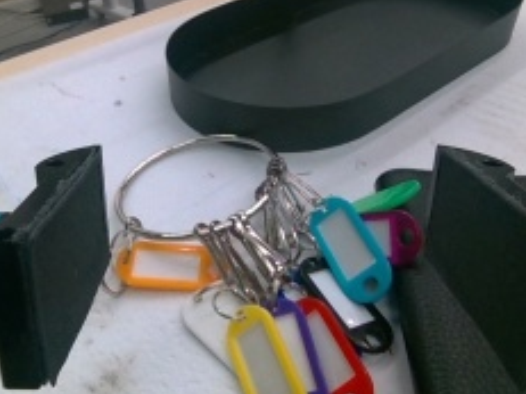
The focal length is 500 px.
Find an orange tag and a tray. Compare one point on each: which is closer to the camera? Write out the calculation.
Orange tag: at (160, 265), depth ≈ 22.0 cm
Tray: at (306, 62), depth ≈ 36.0 cm
Depths: 22.0 < 36.0
Answer: orange tag
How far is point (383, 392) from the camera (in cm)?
17.2
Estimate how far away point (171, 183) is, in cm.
26.7
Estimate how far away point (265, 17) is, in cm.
40.2
